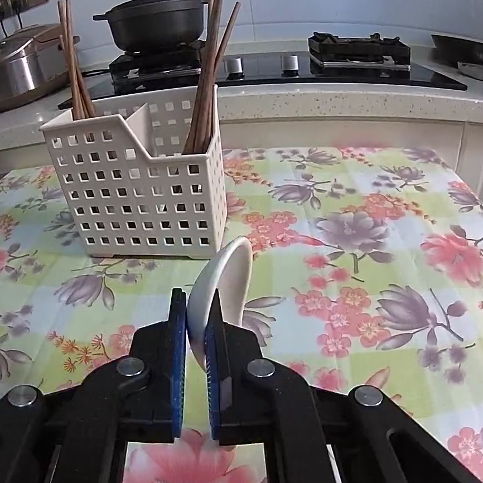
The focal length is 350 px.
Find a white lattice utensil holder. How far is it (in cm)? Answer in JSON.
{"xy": [136, 196], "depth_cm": 29.9}
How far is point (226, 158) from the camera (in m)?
0.526
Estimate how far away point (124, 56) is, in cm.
72.7
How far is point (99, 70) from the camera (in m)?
1.020
